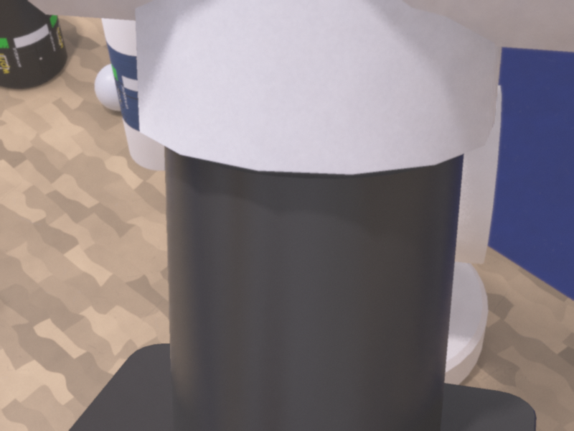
(1) From the camera's viewpoint, is the surface at 403,11 closer in than the surface at 354,371?
Solution: yes
(2) From the camera's viewpoint, is the surface at 553,78 closer in than the surface at 280,190?
Solution: no
(3) From the camera's viewpoint, is the surface at 323,324 closer in than the surface at 13,60?
Solution: yes
(4) Tell me the distance from the camera to the surface at 172,68.
Solution: 191 millimetres
